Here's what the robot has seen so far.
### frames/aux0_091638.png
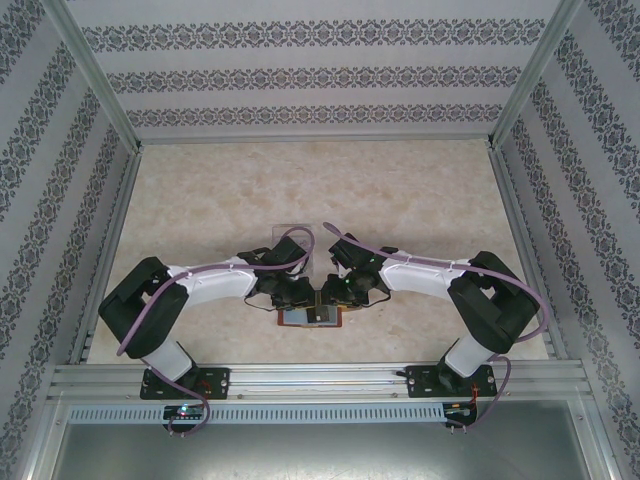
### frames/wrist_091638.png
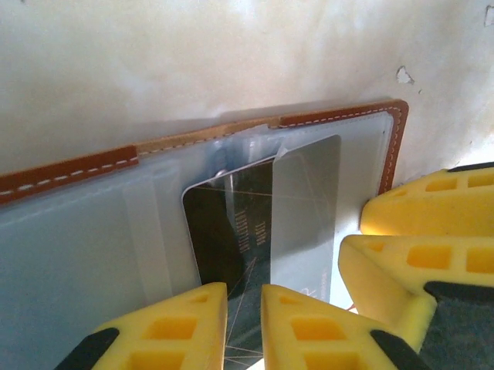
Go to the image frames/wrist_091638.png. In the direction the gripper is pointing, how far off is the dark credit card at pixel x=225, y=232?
0.8 centimeters
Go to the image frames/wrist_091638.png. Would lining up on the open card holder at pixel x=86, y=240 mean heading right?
no
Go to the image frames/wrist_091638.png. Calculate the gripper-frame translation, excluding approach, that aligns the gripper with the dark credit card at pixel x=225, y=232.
left 0.6 centimeters, up 1.9 centimeters
